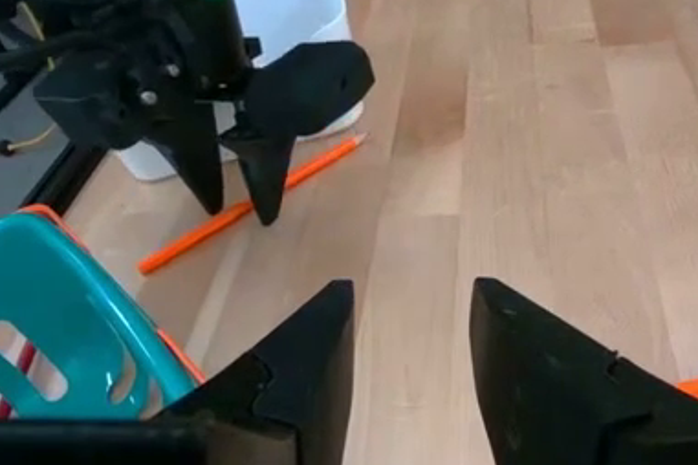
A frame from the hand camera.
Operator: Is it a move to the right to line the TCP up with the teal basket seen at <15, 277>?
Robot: No.
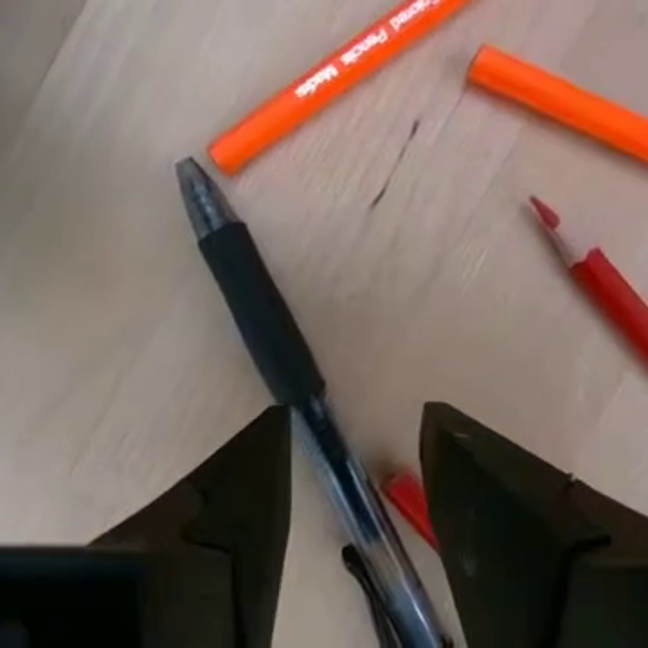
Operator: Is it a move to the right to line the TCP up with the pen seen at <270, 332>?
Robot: No.
